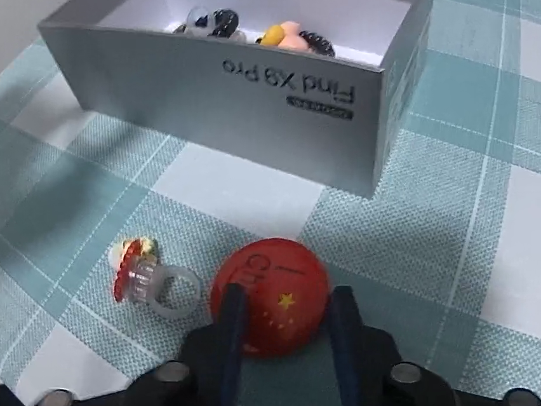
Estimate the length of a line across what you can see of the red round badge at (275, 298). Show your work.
True size: about 3.6 cm
Endpoints: (235, 253), (310, 338)
Size in the image = sqrt((310 - 235)^2 + (338 - 253)^2) = 113 px
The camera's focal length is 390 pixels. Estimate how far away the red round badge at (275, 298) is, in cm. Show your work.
Distance = focal length * true size / size in the image = 390 * 3.6 / 113 = 12.4 cm
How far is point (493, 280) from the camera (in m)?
0.127
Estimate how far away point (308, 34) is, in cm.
20.8
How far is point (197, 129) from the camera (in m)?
0.170
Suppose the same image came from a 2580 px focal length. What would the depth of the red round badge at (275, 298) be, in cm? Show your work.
Distance = focal length * true size / size in the image = 2580 * 3.6 / 113 = 82.2 cm
